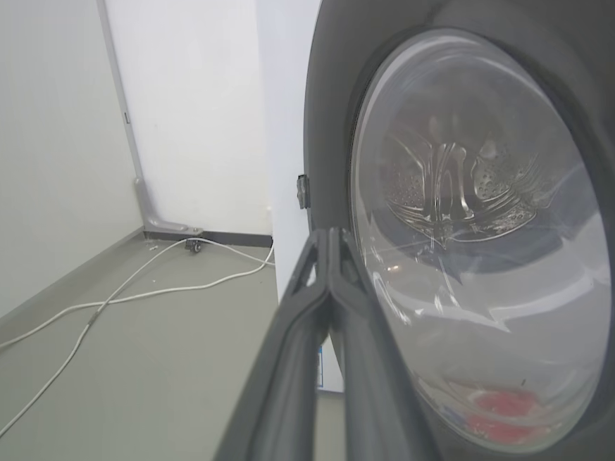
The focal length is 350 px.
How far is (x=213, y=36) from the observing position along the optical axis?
1.013 m

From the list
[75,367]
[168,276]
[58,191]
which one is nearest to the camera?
[75,367]

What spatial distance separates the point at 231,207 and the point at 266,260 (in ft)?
0.768

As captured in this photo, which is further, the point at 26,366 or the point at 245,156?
the point at 245,156

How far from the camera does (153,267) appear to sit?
1.233m

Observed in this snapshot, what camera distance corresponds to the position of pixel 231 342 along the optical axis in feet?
2.909

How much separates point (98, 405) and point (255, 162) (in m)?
0.755

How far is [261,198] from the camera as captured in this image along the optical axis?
122.0 cm

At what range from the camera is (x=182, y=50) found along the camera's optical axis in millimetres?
1056

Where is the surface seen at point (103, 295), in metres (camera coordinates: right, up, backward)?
(-0.608, -0.195, -1.100)

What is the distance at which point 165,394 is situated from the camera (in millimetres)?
765

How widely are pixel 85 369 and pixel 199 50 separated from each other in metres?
0.899

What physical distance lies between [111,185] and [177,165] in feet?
0.690

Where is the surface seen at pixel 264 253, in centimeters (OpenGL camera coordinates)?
(-15.3, -8.1, -127.3)

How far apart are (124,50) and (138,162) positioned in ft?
1.204

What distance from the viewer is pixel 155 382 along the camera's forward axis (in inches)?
31.31

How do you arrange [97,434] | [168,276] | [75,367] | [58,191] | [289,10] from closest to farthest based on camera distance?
1. [289,10]
2. [97,434]
3. [75,367]
4. [58,191]
5. [168,276]

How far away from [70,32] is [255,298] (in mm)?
898

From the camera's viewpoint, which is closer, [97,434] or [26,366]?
[97,434]

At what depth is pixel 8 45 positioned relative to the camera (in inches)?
32.37

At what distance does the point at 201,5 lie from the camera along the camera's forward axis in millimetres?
980

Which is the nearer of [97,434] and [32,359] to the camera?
[97,434]

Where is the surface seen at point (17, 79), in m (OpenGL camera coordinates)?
(-0.694, 0.364, -0.856)
